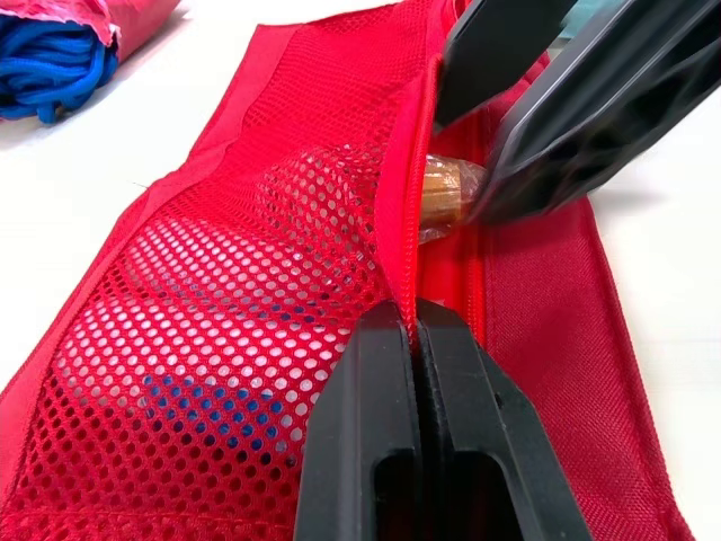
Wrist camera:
Question: Looking at this photo, is the point at (109, 51) farther from the camera than the point at (503, 184)? Return a boolean.
Answer: true

Question: Could you tell me how far apart the point at (612, 351) and the point at (109, 51) really are? A rough figure will do. Answer in a sentence.
Answer: The estimated distance from the point at (109, 51) to the point at (612, 351) is 0.39 m.

Question: Please compute the straight-line distance between the point at (503, 184) and the point at (175, 254). A rough figure will do. Answer in a sentence.
Answer: The point at (503, 184) and the point at (175, 254) sit about 0.10 m from each other.

Question: I want to know how far the point at (194, 493) is from the camera. A rough figure will do. Answer in a sentence.
Answer: The range from the camera to the point at (194, 493) is 0.09 m.

Question: Work out how far the point at (175, 254) is from the camera's viewpoint. A rough figure will do. Answer in a sentence.
Answer: In camera coordinates, the point at (175, 254) has a depth of 0.13 m.

Question: How far does the point at (194, 493) sit from the point at (639, 103)? A rough figure will do. Answer in a sentence.
Answer: The point at (639, 103) and the point at (194, 493) are 0.12 m apart.

